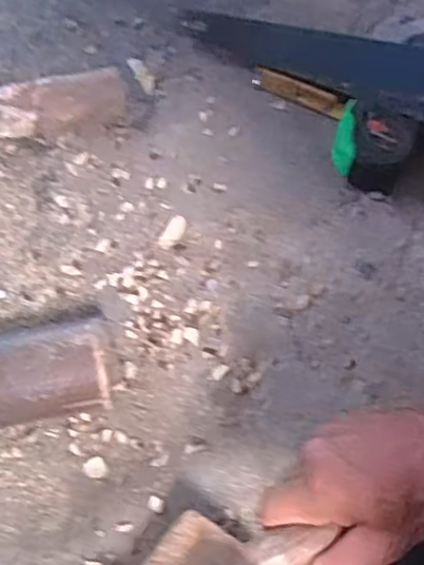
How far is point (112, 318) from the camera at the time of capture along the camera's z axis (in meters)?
0.612

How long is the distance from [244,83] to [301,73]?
0.206 feet

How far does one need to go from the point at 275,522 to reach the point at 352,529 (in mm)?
46

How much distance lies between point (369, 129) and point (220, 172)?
0.149m

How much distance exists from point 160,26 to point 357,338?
16.46 inches

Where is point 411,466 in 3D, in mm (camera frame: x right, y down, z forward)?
(112, 104, 374)

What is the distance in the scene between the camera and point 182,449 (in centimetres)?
56.1

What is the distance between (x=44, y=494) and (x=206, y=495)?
0.138m

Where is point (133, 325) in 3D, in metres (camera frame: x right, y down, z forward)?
(-0.075, 0.041, 0.608)

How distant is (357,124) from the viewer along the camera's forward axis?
2.153 feet

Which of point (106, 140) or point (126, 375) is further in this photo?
point (106, 140)

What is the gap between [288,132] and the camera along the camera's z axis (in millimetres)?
704

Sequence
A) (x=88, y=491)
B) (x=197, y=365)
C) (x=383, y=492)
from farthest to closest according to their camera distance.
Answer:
(x=197, y=365), (x=88, y=491), (x=383, y=492)

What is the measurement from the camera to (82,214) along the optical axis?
658 millimetres

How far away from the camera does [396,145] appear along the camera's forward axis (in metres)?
0.654

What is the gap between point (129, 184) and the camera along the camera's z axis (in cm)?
67.5

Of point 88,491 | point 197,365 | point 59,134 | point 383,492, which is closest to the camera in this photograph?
point 383,492

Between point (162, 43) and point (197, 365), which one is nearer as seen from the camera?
point (197, 365)

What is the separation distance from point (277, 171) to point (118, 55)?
0.773 feet

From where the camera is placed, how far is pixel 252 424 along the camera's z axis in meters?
0.574

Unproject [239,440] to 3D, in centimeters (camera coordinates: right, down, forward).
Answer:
(2.4, 13.8, 56.8)

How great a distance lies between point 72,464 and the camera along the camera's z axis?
1.799ft

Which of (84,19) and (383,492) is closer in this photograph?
(383,492)
